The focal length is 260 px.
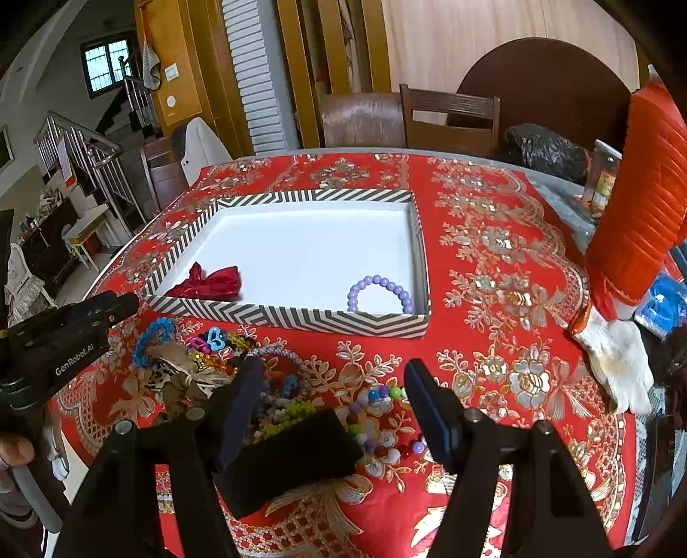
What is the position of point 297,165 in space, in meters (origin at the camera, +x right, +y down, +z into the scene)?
(-0.081, -0.305, 0.569)

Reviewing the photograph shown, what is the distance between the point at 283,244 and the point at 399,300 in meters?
0.176

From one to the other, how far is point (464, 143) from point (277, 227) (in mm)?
845

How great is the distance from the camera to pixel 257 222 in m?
0.398

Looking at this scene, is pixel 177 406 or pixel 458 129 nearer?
pixel 177 406

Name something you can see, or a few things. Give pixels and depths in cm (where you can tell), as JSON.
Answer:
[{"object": "blue bracelet", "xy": [153, 338]}, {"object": "white glove", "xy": [618, 360]}, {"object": "jar", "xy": [603, 180]}, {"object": "striped box", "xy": [301, 320], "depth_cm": 23.4}, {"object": "red bow", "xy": [210, 283]}, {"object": "orange ribbed container", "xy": [644, 193]}]

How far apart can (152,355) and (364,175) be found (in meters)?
0.473

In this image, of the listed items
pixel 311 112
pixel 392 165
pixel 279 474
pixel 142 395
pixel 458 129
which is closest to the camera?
pixel 279 474

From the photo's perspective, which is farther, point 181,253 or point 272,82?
point 272,82

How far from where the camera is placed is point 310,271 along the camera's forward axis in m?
0.306

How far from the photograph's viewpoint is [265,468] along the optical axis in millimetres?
146

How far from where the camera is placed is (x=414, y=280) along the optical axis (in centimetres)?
27.7

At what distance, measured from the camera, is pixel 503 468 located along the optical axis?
0.450 feet

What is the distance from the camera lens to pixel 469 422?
0.227 ft

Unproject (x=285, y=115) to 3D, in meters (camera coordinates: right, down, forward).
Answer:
(-0.226, -0.869, 1.052)

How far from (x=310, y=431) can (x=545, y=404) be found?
0.673ft

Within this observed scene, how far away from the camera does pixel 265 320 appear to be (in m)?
0.247

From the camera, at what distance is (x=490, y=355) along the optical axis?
0.676ft
